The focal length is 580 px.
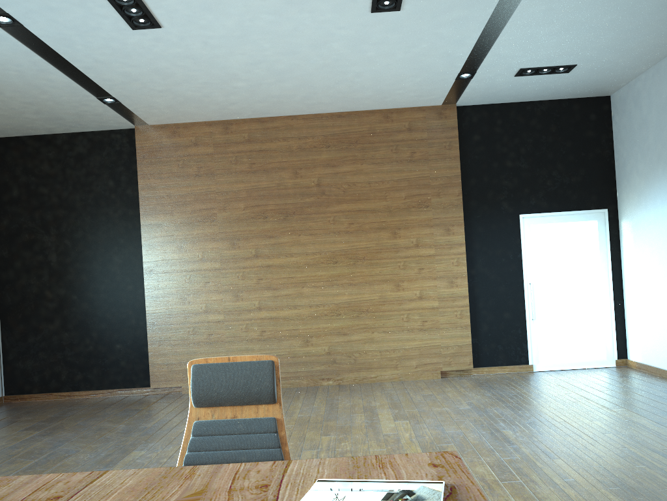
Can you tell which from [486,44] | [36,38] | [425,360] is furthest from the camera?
[425,360]

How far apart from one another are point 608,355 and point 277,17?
6.13 metres

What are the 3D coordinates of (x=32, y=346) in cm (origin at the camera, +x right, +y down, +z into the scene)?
(-420, 96, 807)

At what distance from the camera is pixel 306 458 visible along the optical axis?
15.3ft

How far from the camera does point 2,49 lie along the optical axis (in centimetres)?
527

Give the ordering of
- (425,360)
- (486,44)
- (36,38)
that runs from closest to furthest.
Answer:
1. (36,38)
2. (486,44)
3. (425,360)

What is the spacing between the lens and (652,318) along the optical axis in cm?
720

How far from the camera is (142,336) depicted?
8.04m

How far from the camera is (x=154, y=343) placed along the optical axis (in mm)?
7937

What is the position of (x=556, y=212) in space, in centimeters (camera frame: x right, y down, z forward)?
(306, -88, 791)

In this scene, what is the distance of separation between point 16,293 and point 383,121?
5640 mm

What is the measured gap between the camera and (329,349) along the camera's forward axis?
25.9 ft

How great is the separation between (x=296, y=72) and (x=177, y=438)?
401 cm

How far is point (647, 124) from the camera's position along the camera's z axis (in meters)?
7.04

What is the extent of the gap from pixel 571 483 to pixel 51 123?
24.1 ft

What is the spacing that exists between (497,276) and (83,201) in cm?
584

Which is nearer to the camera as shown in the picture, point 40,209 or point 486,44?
point 486,44

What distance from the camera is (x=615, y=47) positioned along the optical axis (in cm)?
616

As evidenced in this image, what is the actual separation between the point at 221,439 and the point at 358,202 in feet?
19.0

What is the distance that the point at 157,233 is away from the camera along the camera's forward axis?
794 centimetres

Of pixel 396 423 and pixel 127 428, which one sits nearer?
pixel 396 423

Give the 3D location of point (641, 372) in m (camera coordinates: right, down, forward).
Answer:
(3.95, 1.22, 7.41)

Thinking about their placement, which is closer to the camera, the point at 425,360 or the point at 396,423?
the point at 396,423
